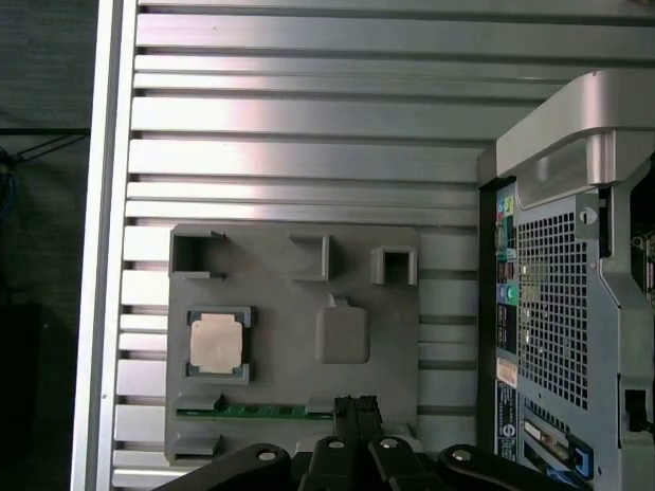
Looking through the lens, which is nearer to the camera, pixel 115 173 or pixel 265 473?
pixel 265 473

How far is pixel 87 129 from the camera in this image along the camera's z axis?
3.720 ft

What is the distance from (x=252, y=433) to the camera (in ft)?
1.174

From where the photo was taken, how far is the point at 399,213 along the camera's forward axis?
37.6 centimetres

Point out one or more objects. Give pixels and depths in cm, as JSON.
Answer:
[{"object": "green RAM stick", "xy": [257, 412], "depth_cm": 34.4}]

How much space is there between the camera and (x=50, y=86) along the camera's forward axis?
1274mm

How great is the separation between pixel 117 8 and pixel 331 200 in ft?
0.891

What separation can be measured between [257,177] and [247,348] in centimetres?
15.2

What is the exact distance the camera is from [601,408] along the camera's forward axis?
211 mm

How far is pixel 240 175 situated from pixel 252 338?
0.146 m

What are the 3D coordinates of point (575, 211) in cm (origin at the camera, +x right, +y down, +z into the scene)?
(13.1, -1.8, 22.0)

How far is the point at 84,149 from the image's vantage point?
124.7 cm

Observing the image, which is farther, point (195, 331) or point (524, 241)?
point (195, 331)

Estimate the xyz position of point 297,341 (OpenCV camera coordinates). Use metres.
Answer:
(-0.026, 0.083, 0.364)

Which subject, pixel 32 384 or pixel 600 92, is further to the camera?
pixel 32 384

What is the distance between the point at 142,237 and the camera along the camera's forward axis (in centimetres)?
37.9

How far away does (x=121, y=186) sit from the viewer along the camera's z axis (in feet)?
1.250
